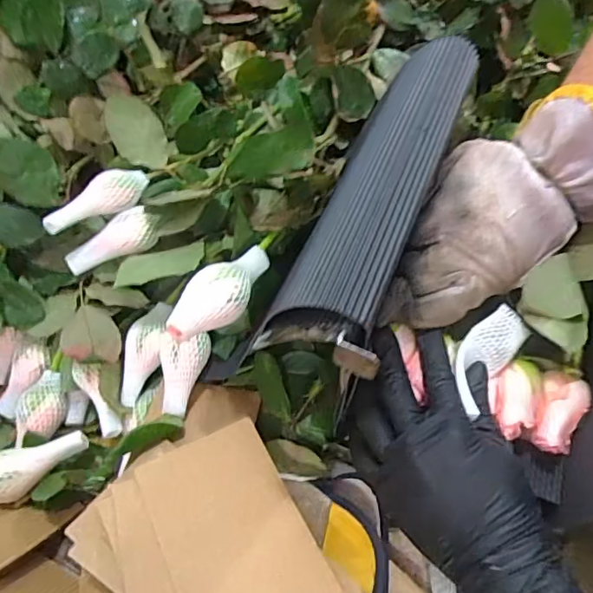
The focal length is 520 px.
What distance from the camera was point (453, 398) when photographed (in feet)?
0.968

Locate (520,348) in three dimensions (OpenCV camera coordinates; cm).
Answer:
(14.0, 3.2, 32.1)

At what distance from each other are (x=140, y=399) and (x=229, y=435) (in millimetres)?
90

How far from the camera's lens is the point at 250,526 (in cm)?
30.3

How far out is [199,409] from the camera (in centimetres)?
37.5

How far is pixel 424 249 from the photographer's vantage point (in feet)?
1.100

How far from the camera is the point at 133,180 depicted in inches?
16.01

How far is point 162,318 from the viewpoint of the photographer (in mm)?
395

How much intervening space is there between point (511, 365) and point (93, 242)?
31.3 centimetres

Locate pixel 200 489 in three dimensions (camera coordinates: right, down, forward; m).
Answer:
(-0.058, 0.118, 0.314)

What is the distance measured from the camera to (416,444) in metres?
0.284

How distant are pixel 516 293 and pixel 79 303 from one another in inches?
12.62

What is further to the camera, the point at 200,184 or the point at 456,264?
the point at 200,184

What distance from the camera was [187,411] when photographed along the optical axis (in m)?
0.374

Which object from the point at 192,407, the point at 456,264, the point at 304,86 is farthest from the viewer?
the point at 304,86

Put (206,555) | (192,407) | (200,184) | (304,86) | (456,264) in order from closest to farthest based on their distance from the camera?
(206,555), (456,264), (192,407), (200,184), (304,86)

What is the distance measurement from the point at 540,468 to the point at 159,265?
29.0 cm

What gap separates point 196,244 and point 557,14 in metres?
0.416

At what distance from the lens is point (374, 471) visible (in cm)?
30.8

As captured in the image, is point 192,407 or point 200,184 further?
point 200,184

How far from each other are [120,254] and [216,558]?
234mm

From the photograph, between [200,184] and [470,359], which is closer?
[470,359]

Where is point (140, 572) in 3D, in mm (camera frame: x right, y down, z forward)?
(-85, 151, 283)
